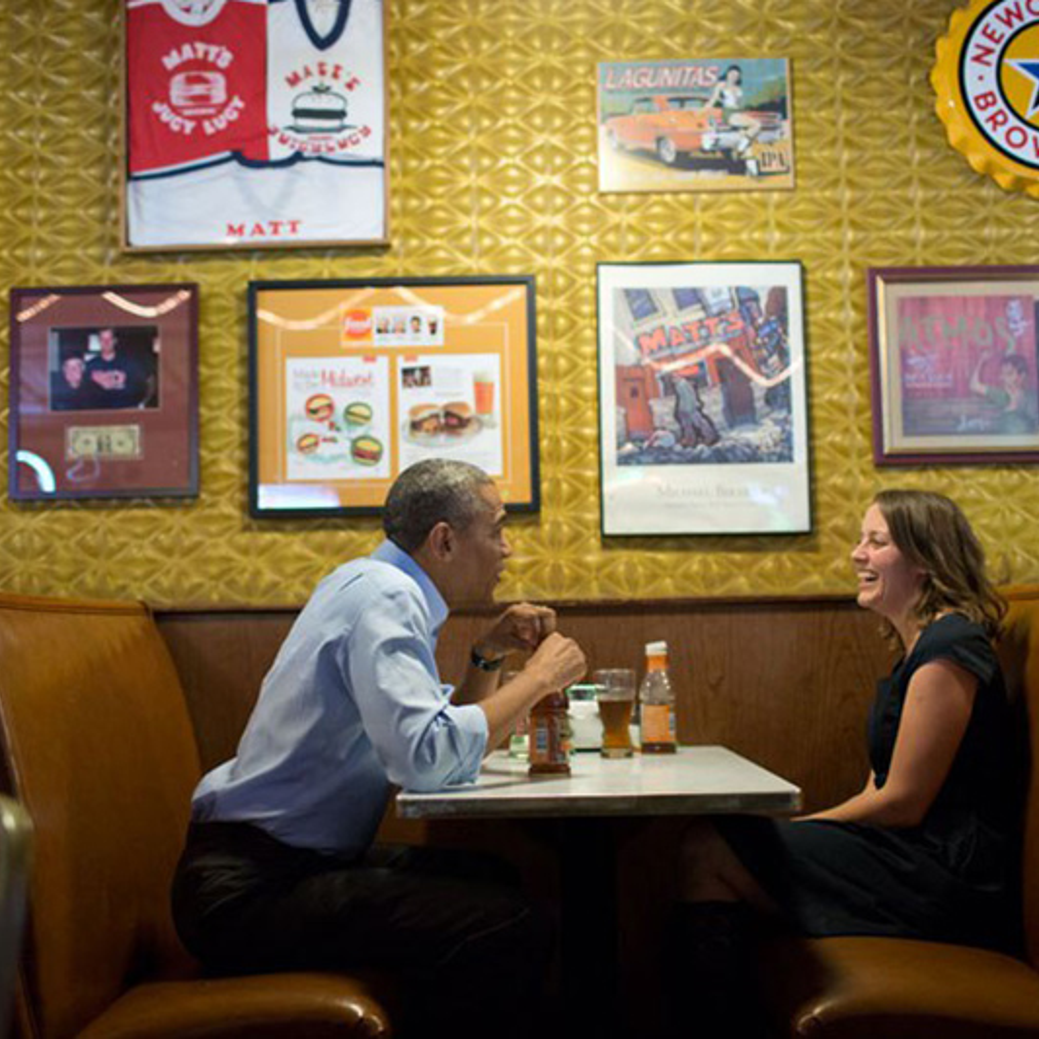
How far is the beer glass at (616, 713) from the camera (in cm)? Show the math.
Edge pixels: (613, 668), (622, 757)
Physical size ≈ 18.8 cm
Size in the image = √((622 - 613)² + (757 - 668)²) = 89 px
Focal length ≈ 1280 px
Depth = focal length × physical size / size in the image = 1280 × 18.8 / 89 = 270.4 cm
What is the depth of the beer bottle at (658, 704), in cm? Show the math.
Edge pixels: (655, 641), (658, 752)
Physical size ≈ 25.0 cm
Size in the image = √((658 - 655)² + (752 - 641)²) = 111 px
Depth = focal length × physical size / size in the image = 1280 × 25.0 / 111 = 288.3 cm
